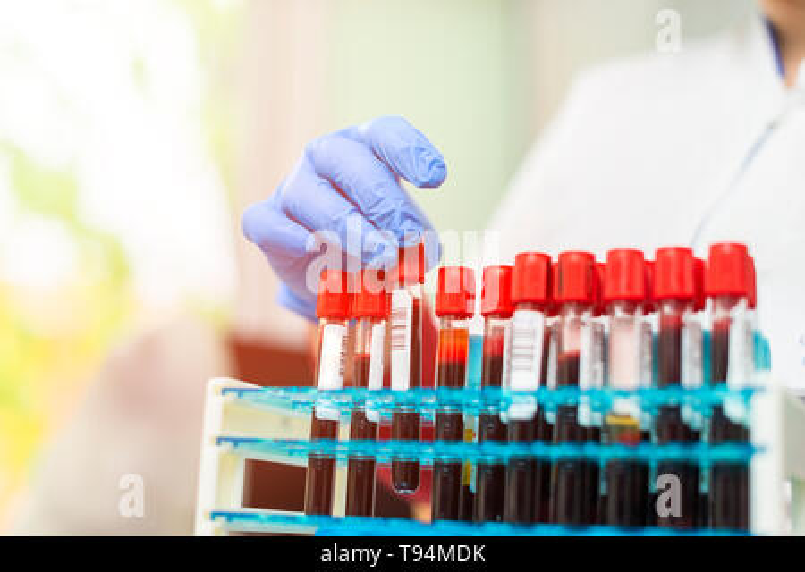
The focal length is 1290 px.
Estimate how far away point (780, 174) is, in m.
0.727
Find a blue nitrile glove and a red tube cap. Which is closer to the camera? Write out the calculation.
Blue nitrile glove: pixel (346, 206), depth ≈ 59.2 cm
Red tube cap: pixel (727, 270), depth ≈ 44.8 cm
Compare the depths: 44.8 < 59.2
Closer: red tube cap
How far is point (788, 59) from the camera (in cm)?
79.0
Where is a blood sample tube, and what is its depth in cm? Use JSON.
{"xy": [734, 376], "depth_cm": 45.0}
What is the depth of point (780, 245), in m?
0.701
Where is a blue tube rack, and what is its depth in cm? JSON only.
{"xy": [428, 453], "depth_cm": 47.1}
